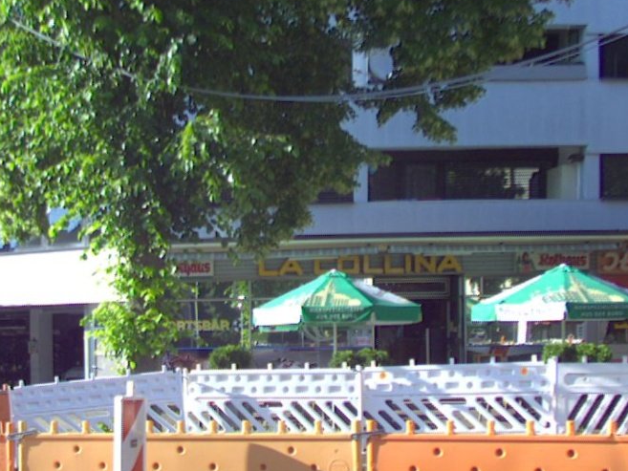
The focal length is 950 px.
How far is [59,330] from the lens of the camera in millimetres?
34314

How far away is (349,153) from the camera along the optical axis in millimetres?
13470

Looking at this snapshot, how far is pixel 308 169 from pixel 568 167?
11.5 metres

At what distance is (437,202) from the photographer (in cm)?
2246

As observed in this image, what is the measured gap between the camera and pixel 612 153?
23372mm

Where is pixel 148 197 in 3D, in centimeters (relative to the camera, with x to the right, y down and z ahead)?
(-194, -45, 1122)

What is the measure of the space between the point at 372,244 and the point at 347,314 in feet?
14.5

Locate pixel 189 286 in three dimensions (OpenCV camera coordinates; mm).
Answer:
(-1663, 646, 12704)

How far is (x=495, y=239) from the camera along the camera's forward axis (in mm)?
21559

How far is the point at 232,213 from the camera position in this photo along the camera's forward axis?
15.5m

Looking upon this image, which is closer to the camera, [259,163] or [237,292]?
[259,163]

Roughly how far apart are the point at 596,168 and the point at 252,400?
46.8ft

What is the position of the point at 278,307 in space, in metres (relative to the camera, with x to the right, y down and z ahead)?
(-0.67, 1.29, 17.80)

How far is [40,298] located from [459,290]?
32.5 ft

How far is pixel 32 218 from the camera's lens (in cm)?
1377

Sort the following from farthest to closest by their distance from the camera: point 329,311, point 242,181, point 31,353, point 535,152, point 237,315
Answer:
1. point 31,353
2. point 535,152
3. point 237,315
4. point 329,311
5. point 242,181

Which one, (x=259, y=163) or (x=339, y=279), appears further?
(x=339, y=279)

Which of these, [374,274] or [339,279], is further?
[374,274]

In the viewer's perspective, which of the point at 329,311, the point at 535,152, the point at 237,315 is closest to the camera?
the point at 329,311

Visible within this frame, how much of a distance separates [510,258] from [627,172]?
134 inches

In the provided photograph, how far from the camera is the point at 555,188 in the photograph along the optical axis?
2375 centimetres

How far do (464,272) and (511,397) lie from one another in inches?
457

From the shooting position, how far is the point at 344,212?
72.8 ft
